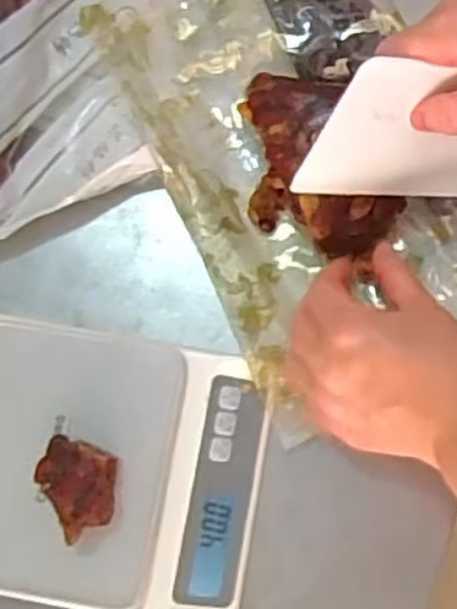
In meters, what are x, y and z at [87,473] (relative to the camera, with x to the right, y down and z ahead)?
(-0.072, 0.085, 0.454)

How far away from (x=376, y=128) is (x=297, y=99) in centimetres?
8.4

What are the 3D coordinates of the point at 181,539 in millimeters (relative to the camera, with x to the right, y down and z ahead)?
(-25, 128, 490)

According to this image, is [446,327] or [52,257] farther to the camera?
[52,257]

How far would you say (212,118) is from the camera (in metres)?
0.54

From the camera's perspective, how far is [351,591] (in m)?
0.51

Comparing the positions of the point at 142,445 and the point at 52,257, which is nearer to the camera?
the point at 142,445

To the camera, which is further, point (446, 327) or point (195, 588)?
point (195, 588)

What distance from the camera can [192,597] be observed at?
48.9cm

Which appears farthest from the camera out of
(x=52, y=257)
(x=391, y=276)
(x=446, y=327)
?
(x=52, y=257)

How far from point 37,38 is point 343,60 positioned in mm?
209

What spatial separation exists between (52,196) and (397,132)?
22.4cm

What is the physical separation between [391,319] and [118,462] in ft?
0.56

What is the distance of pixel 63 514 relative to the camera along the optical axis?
453 millimetres

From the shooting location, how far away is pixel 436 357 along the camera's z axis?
424 mm

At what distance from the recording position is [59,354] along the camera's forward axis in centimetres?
49.5

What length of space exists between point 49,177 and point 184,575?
0.25m

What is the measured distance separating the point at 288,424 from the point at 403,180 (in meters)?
0.16

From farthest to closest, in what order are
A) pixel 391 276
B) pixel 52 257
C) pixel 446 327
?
1. pixel 52 257
2. pixel 391 276
3. pixel 446 327

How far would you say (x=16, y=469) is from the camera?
481mm

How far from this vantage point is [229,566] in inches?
19.57

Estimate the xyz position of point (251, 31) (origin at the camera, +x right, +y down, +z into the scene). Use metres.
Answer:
(0.015, -0.183, 0.528)

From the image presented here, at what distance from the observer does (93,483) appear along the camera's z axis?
0.45 meters
